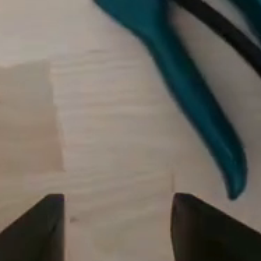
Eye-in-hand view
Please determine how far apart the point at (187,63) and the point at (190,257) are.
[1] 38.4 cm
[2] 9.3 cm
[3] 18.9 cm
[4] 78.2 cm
2

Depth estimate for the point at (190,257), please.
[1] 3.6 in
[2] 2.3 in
1

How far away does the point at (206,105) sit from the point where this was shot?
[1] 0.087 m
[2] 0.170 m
2

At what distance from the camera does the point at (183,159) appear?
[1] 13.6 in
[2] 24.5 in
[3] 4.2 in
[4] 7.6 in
4

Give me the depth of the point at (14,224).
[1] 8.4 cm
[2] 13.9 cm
1

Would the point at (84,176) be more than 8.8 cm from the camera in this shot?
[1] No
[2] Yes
2

